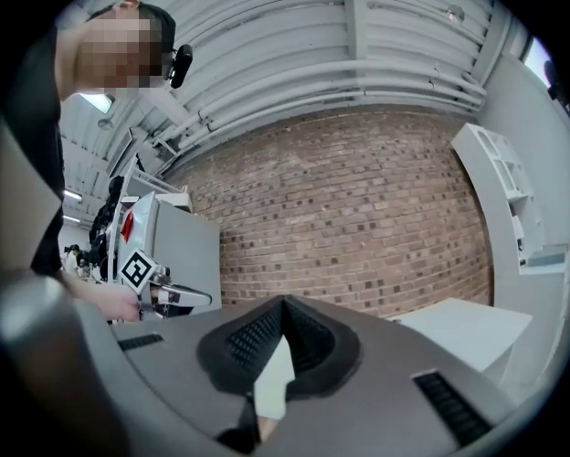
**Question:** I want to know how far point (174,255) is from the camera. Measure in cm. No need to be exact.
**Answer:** 60 centimeters

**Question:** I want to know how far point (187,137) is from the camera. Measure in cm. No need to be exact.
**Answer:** 120 centimeters

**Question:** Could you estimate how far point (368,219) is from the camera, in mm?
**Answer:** 789 millimeters

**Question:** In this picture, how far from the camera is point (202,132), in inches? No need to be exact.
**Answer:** 45 inches

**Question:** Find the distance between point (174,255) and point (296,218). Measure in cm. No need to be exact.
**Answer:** 75 centimeters

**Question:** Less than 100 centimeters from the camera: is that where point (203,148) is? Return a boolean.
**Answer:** false

